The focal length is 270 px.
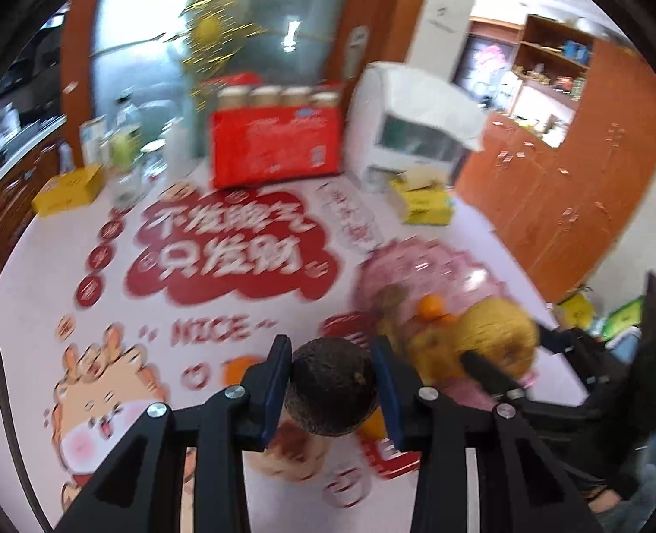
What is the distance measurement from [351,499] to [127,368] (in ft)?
0.902

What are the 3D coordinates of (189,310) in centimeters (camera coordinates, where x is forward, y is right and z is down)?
(29.1, -17.0, 5.3)

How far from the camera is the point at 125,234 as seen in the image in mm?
348

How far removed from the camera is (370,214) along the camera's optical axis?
0.522 metres

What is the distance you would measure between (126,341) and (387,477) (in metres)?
0.329

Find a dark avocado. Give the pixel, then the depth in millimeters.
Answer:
(329, 393), 95 millimeters

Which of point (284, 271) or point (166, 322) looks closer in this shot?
point (166, 322)

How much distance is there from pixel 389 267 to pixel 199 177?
43.3cm

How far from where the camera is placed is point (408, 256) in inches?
14.47

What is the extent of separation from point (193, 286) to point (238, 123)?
0.297m

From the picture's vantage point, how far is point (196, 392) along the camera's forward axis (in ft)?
0.745

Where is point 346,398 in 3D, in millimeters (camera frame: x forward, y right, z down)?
(96, 7, 52)

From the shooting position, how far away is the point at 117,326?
246mm

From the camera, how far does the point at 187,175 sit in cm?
49.7

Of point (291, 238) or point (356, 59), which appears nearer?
point (291, 238)

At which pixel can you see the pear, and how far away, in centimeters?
(489, 332), 14.5 centimeters

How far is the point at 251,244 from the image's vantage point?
0.394 metres

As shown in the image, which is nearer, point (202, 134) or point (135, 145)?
point (135, 145)

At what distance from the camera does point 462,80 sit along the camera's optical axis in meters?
2.236

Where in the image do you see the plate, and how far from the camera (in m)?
(415, 269), 0.373 m
